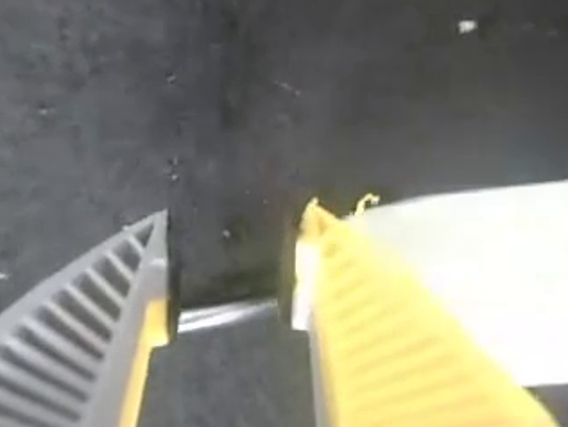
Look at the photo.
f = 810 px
(1) How far does the block at x=513, y=277 lie from the point of view of this shot? (in centimetres) Tell me briefly.
Solution: 12.5 centimeters or so.
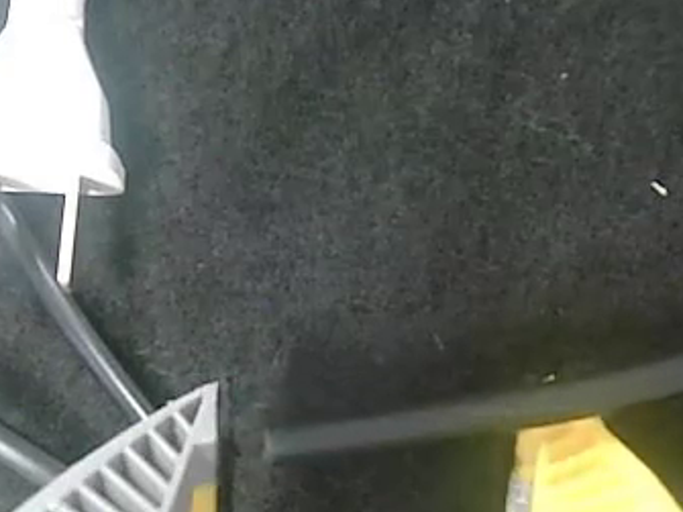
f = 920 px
(2) How far does the spot at x=376, y=176 lie from the point of view of this shot? (in centimetres) Tell me briefly.
Solution: 13.1 centimeters or so.
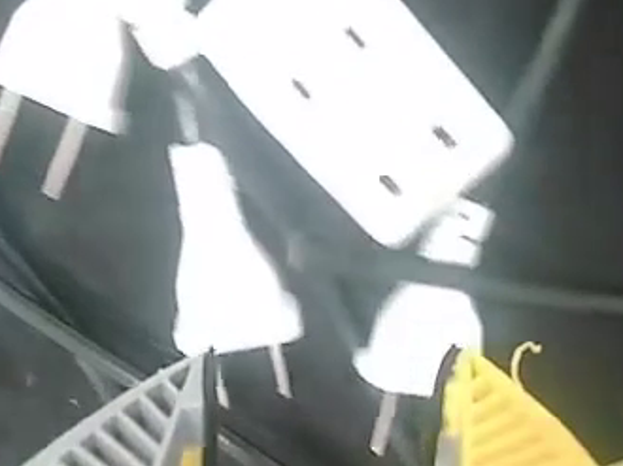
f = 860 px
(3) How far does the spot at x=495, y=206 lie from the point of view of this shot? (in centimetres) Tell me briefly.
Solution: 15.8 centimeters or so.
